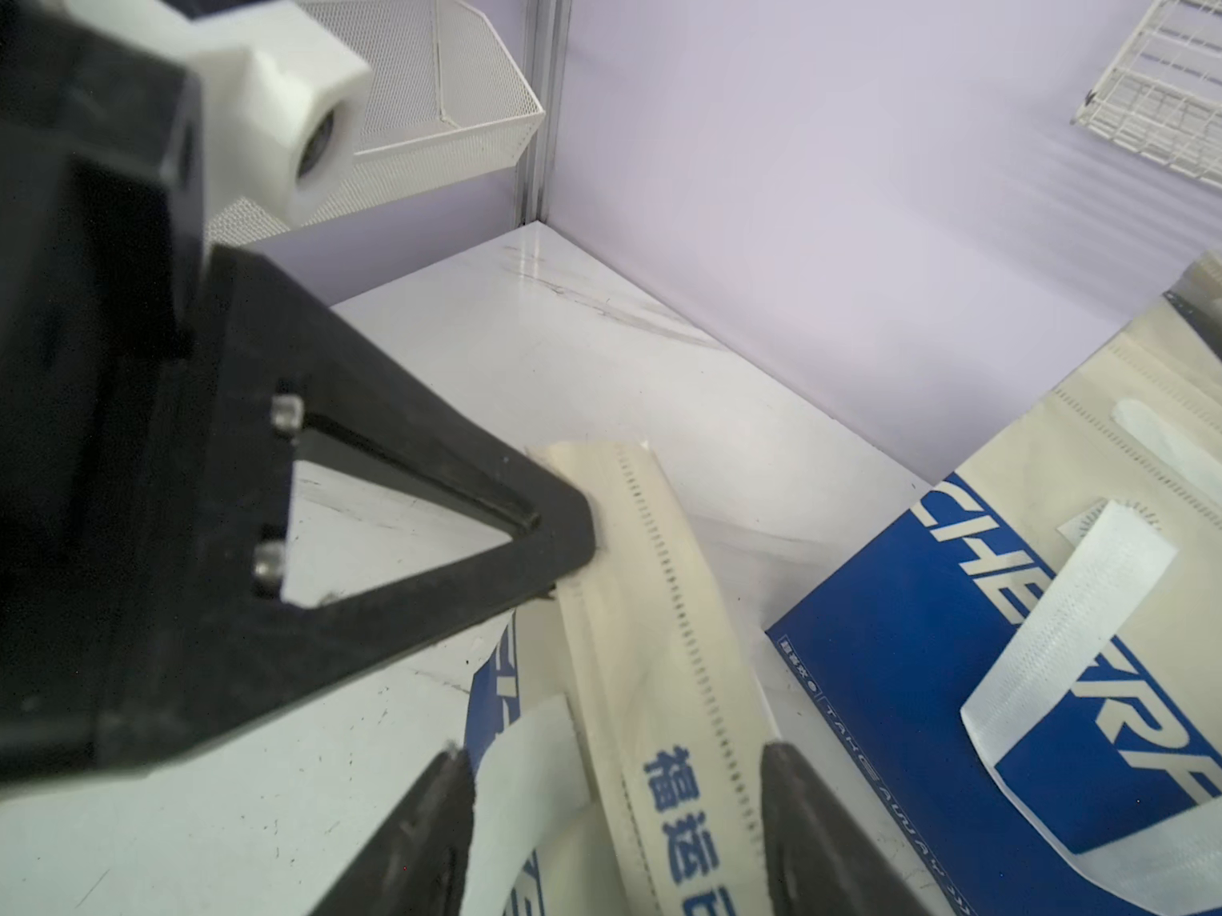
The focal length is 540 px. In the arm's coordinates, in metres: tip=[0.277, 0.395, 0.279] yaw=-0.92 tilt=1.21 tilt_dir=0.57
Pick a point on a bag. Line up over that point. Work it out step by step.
Bag: pixel (1098, 688)
Where the gripper would land: (606, 788)
Error right in the picture ≈ 0.229 m
Error up in the picture ≈ 0.065 m
Picture right, in the arm's axes = (cos(yaw), sin(yaw)) = (cos(-0.92), sin(-0.92)) = (0.606, -0.796)
Picture up, in the arm's axes = (-sin(yaw), cos(yaw)) = (0.796, 0.606)
Move = error right × picture right + error up × picture up = 0.229 × (0.606, -0.796) + 0.065 × (0.796, 0.606) = (0.191, -0.143) m
New position = tip + move = (0.277, 0.395) + (0.191, -0.143) = (0.468, 0.252) m
Distance to move = √(0.191² + (-0.143)²) = 0.239 m
Lined up to begin with (within 0.02 m)? 0.239 ≥ 0.02, so no
